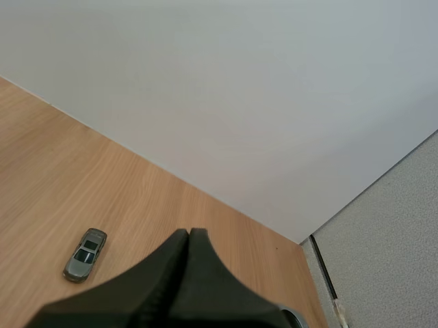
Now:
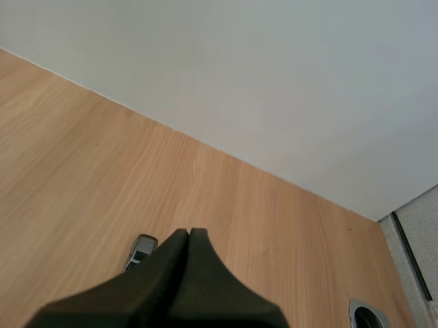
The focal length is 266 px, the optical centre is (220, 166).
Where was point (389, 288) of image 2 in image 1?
[308, 297]
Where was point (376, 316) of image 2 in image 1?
[295, 317]
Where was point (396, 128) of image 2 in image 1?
[309, 160]
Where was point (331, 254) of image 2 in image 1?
[260, 266]
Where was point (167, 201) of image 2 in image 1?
[116, 206]
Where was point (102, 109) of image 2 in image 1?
[59, 121]
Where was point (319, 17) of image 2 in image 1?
[252, 69]
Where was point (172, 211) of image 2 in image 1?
[120, 215]
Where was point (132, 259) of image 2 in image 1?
[82, 247]
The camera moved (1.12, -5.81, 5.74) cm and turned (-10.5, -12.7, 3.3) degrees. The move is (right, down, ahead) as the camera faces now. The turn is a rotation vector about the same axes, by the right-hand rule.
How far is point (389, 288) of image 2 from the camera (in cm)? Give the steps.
Same point in image 1: (308, 297)
Lens distortion: small
With the camera's turn undone = (308, 297) rotated by (10.5, 12.7, -3.3) degrees = (377, 244)
Parallax in y = 244 - 288 = -44 px
Pixels from centre = 244 - 166 = 78 px
Depth = (focal length * move down - pixels from centre * move ahead) / parallax = (266 * (-5.81) - 78 * 5.74) / (-44) = (-1545.46 - 447.72) / (-44) = -1993.18 / (-44) = 45.3 cm
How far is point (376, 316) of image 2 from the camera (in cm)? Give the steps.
Same point in image 1: (295, 317)
Lens distortion: small
With the camera's turn undone = (295, 317) rotated by (10.5, 12.7, -3.3) degrees = (362, 262)
Parallax in y = 262 - 316 = -54 px
Pixels from centre = 262 - 166 = 96 px
Depth = (focal length * move down - pixels from centre * move ahead) / parallax = (266 * (-5.81) - 96 * 5.74) / (-54) = (-1545.46 - 551.04) / (-54) = -2096.5 / (-54) = 38.8 cm
